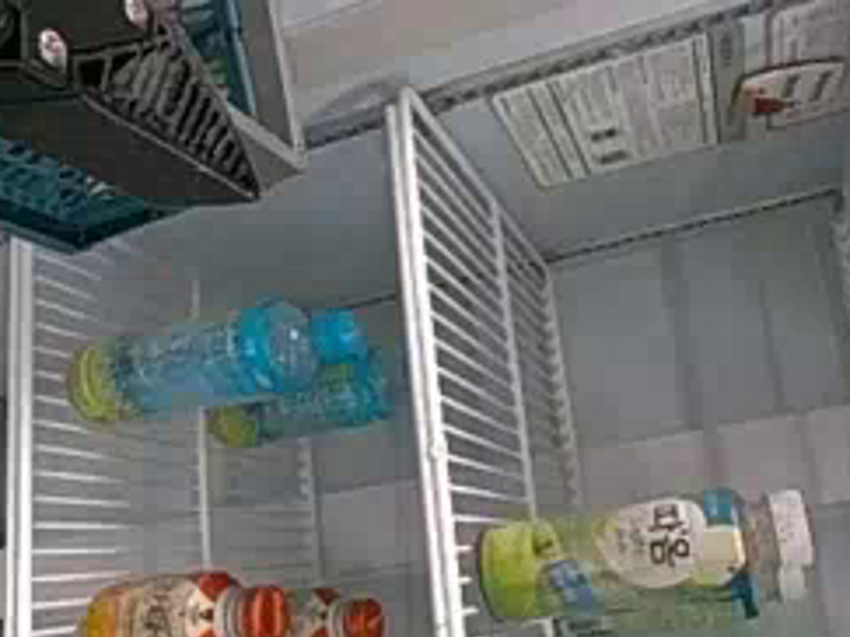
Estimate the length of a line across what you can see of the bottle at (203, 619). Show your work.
Real size ≈ 13.1 cm
Opposite edges: (83, 631), (289, 612)
Apparent size = √((289 − 83)² + (631 − 612)²) = 207 px
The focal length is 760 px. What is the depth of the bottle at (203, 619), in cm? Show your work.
Distance from the camera = focal length × real size / apparent size = 760 × 13.1 / 207 = 48.1 cm
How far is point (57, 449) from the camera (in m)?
0.494
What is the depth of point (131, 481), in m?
0.562
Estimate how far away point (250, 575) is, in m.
0.667
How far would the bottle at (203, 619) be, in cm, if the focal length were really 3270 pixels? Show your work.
Distance from the camera = focal length × real size / apparent size = 3270 × 13.1 / 207 = 206.9 cm
